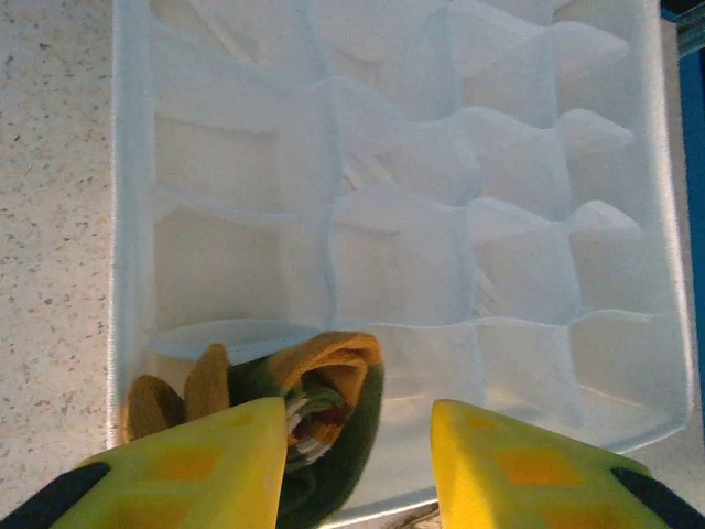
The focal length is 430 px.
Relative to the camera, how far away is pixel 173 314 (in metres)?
0.245

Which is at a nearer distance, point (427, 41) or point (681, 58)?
point (427, 41)

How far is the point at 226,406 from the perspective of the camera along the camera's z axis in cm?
14.6

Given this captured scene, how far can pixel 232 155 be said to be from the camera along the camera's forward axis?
0.263 metres

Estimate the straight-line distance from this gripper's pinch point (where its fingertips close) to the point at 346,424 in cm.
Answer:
9.9

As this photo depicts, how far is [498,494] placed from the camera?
57 mm

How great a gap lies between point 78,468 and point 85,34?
0.838 ft

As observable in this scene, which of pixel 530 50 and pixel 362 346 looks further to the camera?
pixel 530 50

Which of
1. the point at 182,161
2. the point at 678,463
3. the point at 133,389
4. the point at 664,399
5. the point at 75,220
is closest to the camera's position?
the point at 133,389

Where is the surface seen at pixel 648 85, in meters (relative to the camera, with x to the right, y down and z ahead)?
(0.203, -0.123, 0.292)

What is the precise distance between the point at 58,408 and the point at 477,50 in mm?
305

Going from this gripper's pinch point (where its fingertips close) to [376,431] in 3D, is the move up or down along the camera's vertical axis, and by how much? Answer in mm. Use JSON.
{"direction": "down", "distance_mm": 38}

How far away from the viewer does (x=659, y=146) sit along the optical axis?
0.933 ft

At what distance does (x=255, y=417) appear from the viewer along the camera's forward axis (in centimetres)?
7.9

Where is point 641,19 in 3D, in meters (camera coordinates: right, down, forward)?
(0.201, -0.170, 0.294)

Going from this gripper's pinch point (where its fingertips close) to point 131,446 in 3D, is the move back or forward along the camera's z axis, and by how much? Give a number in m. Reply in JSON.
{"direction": "back", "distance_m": 0.025}

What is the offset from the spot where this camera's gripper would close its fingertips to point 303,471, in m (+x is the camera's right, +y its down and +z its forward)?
(-0.021, 0.051, 0.083)

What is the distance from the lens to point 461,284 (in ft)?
0.806

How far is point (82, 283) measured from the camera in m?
0.227

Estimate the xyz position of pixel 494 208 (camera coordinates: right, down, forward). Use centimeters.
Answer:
(8.3, -3.2, 25.2)

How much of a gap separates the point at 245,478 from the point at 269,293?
0.207 meters

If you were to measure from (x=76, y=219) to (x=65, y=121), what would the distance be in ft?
0.174

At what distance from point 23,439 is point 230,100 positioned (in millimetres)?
210

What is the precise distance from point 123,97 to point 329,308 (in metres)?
0.173

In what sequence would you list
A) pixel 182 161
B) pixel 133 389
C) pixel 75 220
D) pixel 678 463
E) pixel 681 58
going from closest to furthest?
pixel 133 389 < pixel 75 220 < pixel 182 161 < pixel 678 463 < pixel 681 58

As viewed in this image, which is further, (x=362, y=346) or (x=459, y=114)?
(x=459, y=114)

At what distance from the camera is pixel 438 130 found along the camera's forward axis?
238mm
